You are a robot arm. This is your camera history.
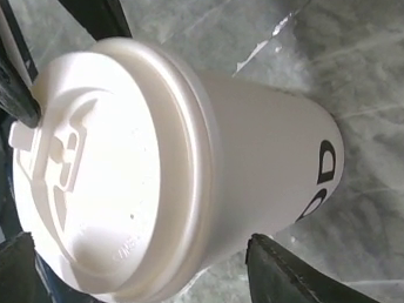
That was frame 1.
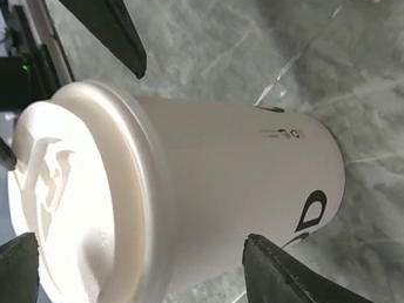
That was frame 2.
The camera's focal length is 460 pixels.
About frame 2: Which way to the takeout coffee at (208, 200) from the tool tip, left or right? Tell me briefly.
Pretty sure it's right.
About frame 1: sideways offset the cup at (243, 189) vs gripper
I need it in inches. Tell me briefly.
Best guess: 1.3in to the right.
